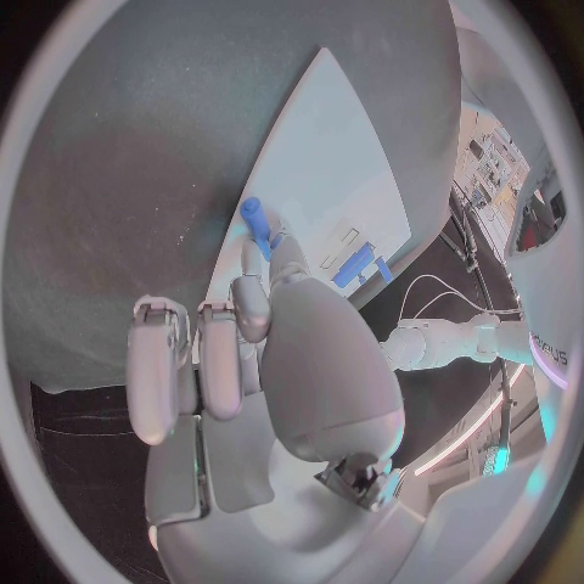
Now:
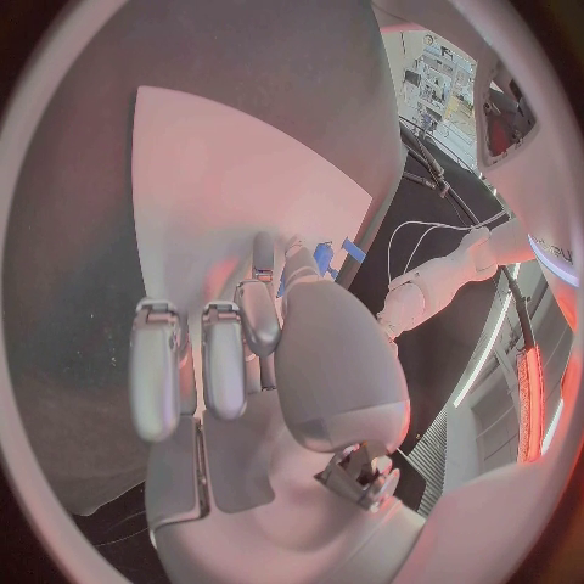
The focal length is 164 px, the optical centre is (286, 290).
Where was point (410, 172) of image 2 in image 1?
[447, 234]
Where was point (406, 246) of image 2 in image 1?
[423, 297]
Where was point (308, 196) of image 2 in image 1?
[375, 202]
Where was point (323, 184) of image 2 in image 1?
[386, 199]
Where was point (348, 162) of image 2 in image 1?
[407, 194]
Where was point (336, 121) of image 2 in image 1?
[412, 159]
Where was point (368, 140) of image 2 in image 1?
[426, 186]
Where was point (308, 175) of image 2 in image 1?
[381, 186]
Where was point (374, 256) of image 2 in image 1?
[391, 291]
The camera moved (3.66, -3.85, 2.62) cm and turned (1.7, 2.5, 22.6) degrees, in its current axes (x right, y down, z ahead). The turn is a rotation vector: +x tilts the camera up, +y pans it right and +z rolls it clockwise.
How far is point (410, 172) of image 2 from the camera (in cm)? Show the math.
Match in image 1: (447, 234)
Lens distortion: too large to triangulate
Depth ≈ 53.0 cm
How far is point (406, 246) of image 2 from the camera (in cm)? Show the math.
Match in image 1: (423, 297)
Lens distortion: too large to triangulate
Depth ≈ 61.2 cm
